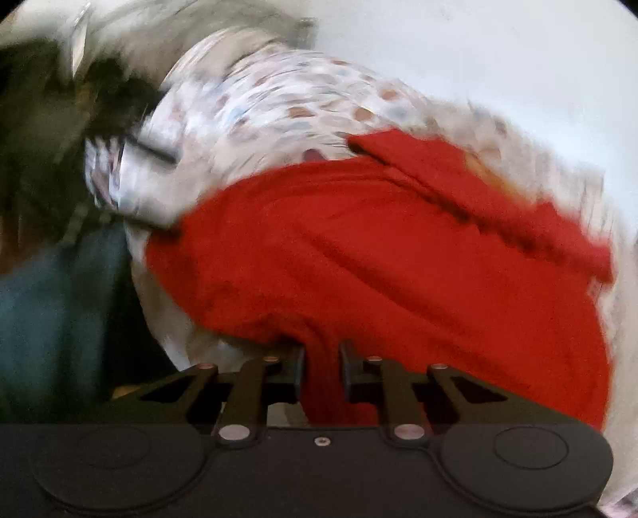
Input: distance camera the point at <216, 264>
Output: Relative to the camera, the point at <216, 264> sits at a depth of 22.4 centimetres.
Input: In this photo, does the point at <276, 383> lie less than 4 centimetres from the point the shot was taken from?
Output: no
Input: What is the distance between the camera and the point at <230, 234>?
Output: In camera coordinates, the point at <230, 234> has a depth of 24.7 centimetres.
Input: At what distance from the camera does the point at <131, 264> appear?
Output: The camera is separated from the point at <131, 264> by 26.8 centimetres.
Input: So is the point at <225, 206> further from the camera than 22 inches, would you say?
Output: no
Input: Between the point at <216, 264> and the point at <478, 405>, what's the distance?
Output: The 3D distance between the point at <216, 264> and the point at <478, 405> comes to 20.7 centimetres.
